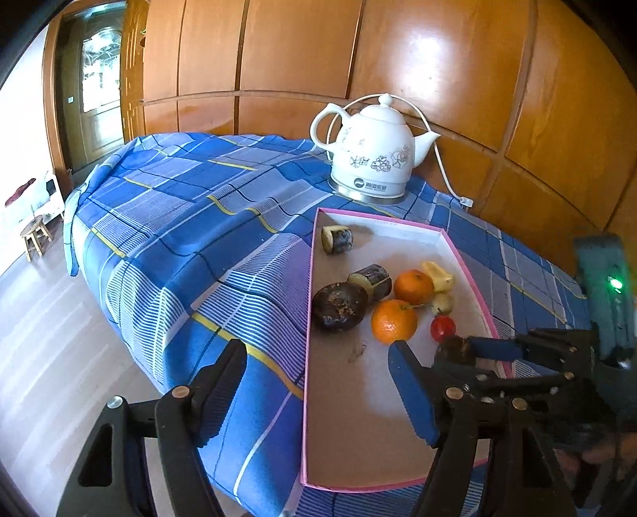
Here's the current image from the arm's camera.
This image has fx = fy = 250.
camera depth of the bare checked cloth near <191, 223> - 297 millimeters
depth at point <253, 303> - 212 millimeters
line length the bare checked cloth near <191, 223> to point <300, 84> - 511 millimeters
